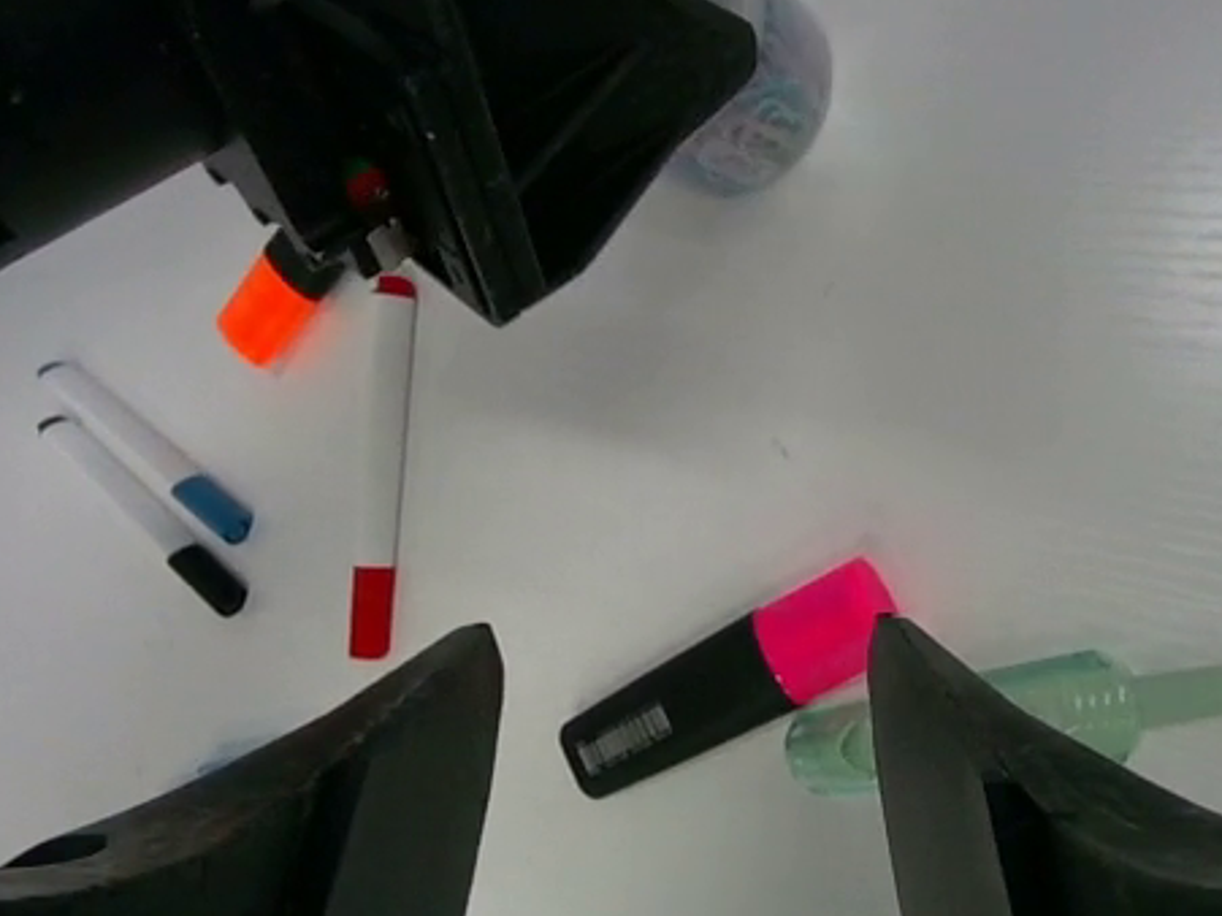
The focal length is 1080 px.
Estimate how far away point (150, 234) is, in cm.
39.3
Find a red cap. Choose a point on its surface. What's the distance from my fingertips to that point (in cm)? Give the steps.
Where the fingertips would meet: pixel (682, 645), depth ≈ 14.9 cm
Red cap: pixel (814, 632), depth ≈ 26.1 cm
Forward = object depth - fingertip depth = 26.1 - 14.9 = 11.2 cm
Right of the fingertips ≈ 2.8 cm
Down from the fingertips ≈ 1.1 cm
Total distance = sqrt(forward^2 + right^2 + down^2) = sqrt(11.2^2 + 2.8^2 + 1.1^2) = 11.6 cm
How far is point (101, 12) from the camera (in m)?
0.15
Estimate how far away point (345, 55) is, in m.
0.16
